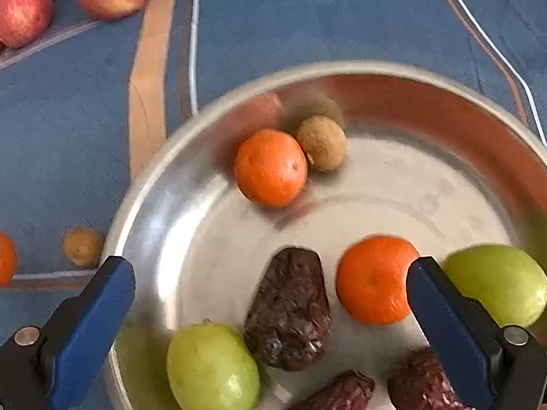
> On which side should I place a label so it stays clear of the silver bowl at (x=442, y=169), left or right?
left
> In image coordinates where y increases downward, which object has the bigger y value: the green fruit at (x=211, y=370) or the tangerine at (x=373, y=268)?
the green fruit
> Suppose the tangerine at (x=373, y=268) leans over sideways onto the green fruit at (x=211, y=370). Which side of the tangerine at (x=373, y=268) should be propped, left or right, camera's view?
left
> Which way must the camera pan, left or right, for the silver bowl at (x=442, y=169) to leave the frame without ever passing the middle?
left
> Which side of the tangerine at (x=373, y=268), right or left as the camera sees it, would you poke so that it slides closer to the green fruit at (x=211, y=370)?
right
